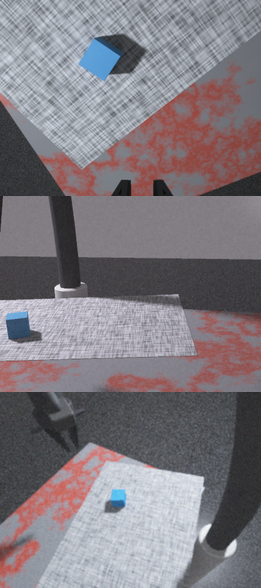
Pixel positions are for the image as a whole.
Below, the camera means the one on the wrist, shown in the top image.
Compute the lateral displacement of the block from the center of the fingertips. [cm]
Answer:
5.5 cm to the left
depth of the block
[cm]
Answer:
30.2 cm
